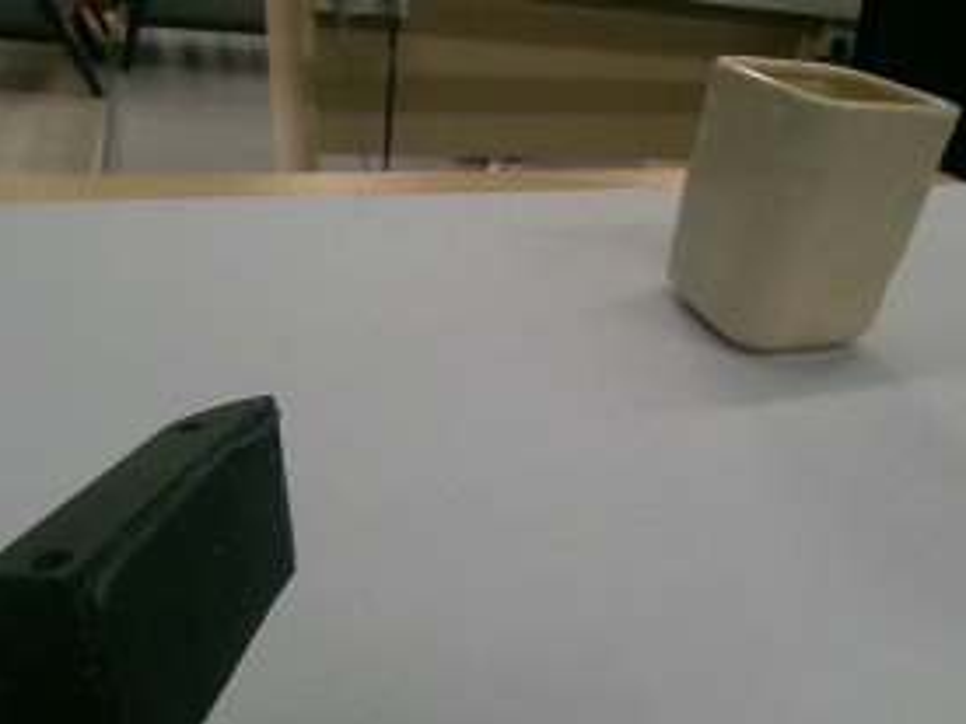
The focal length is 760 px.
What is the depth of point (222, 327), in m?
0.30
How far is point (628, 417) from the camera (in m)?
0.28
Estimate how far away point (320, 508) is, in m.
0.22
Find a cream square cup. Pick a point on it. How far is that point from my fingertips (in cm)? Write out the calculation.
Where the fingertips would meet: pixel (628, 470), depth ≈ 11.4 cm
Cream square cup: pixel (817, 145), depth ≈ 28.0 cm
Forward = object depth − fingertip depth = 28.0 − 11.4 = 16.6 cm
Right of the fingertips ≈ 8.4 cm
Down from the fingertips ≈ -10.9 cm
Distance = √(forward² + right² + down²) = √(16.6² + 8.4² + (-10.9)²) = 21.6 cm
